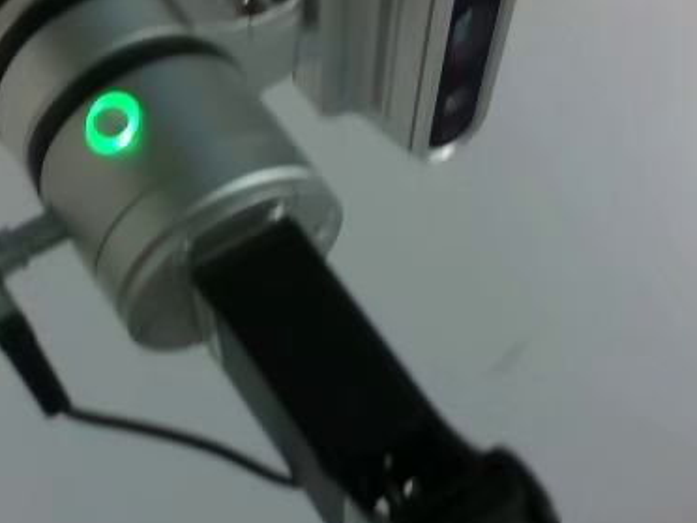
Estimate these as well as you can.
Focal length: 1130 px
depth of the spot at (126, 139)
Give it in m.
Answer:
about 0.225 m
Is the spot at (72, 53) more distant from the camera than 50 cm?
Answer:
nope
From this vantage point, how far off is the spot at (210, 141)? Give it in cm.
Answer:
about 22.4 cm
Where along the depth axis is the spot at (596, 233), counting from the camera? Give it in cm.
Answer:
about 72.7 cm
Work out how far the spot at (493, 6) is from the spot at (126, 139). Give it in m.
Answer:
about 0.095 m
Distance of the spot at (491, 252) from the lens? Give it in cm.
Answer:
about 71.9 cm
